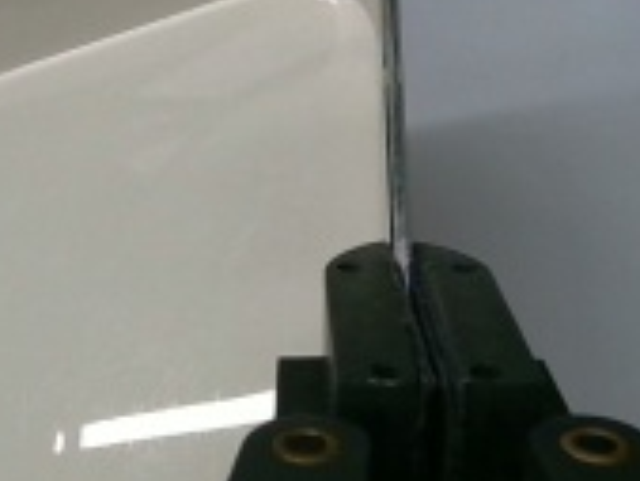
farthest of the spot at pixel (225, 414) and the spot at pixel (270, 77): The spot at pixel (270, 77)
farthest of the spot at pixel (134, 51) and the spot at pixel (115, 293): The spot at pixel (134, 51)
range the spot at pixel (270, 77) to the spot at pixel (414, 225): 2 inches
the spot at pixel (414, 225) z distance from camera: 7 inches
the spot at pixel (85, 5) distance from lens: 6 inches
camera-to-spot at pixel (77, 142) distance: 6 inches
